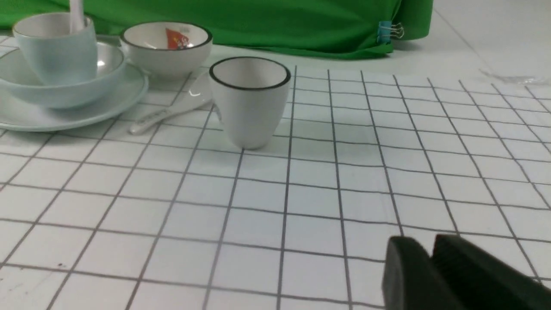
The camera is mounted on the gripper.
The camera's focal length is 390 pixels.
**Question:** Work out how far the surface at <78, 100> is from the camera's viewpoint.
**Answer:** 39 cm

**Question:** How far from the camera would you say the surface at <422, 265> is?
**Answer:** 9 cm

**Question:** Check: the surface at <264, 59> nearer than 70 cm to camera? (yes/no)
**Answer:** yes

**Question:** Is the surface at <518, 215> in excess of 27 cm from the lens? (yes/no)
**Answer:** yes

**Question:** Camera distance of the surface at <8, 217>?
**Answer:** 31 cm

